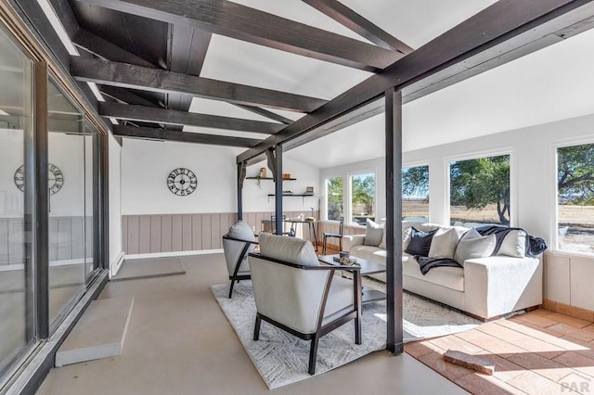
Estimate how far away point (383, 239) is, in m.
4.852
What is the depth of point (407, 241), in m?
4.574
